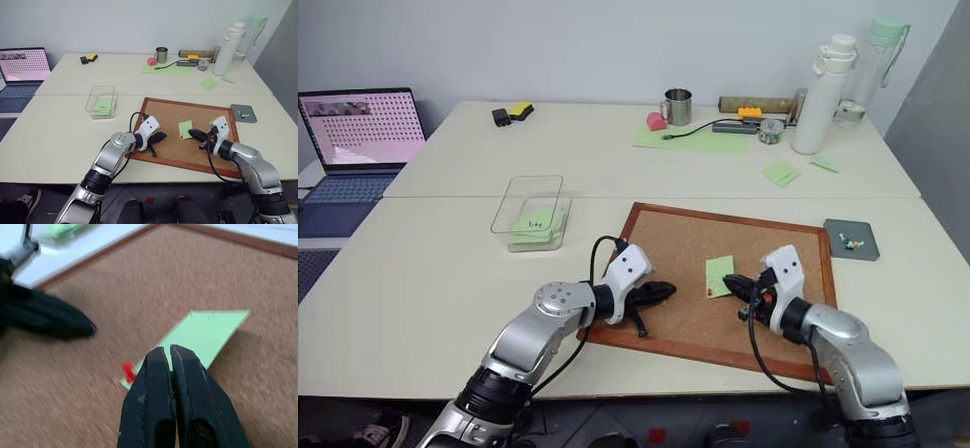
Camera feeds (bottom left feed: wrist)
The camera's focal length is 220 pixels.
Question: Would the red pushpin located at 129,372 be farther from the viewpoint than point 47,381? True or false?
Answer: False

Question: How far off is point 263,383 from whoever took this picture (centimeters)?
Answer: 12.0 centimeters

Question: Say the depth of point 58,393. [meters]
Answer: 0.144 meters

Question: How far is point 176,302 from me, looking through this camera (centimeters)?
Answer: 18.0 centimeters

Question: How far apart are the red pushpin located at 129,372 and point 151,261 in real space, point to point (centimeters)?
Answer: 14.4 centimeters

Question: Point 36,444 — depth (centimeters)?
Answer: 12.4 centimeters

